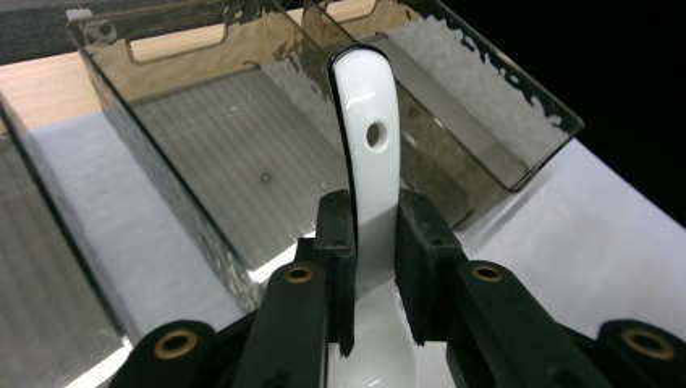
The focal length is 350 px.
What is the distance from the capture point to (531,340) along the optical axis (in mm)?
52

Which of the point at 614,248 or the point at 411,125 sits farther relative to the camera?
the point at 614,248

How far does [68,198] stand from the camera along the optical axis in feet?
0.798

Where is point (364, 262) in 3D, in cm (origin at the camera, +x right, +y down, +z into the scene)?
(0.6, 1.8, 9.2)

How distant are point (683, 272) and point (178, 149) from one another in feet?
1.733

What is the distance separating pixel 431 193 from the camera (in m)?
0.263

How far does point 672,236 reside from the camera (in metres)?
0.405

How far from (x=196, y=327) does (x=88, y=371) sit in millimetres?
192

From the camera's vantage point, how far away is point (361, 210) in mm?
90

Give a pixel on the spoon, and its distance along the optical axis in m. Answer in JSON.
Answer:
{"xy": [371, 152], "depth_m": 0.089}

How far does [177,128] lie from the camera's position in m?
0.296

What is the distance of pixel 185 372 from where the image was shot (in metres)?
0.051

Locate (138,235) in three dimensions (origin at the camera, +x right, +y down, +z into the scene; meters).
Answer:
(-0.142, 0.029, 0.243)

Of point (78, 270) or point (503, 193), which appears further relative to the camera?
point (503, 193)

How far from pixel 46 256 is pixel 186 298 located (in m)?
0.089

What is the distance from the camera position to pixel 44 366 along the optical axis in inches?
7.48

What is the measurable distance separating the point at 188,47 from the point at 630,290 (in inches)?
18.74

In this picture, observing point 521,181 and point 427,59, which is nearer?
point 521,181
